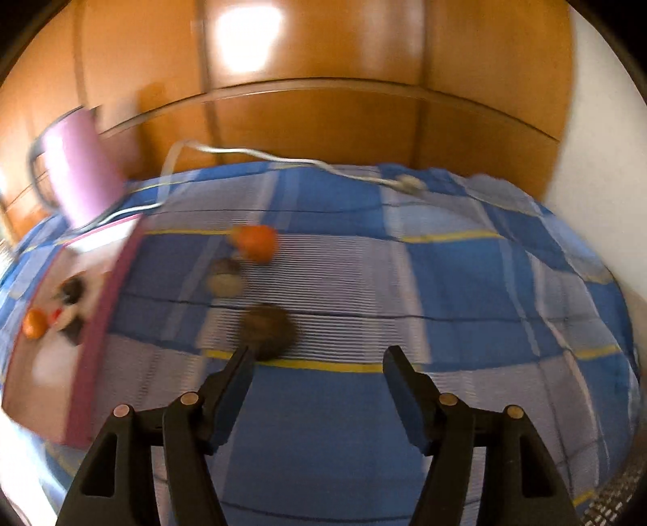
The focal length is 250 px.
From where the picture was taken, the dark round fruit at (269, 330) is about 16.0 centimetres away.
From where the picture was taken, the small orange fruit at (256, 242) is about 21.8 centimetres away.
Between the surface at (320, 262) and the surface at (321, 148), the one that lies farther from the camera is the surface at (321, 148).
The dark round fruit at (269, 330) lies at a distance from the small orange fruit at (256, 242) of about 9.2 centimetres.
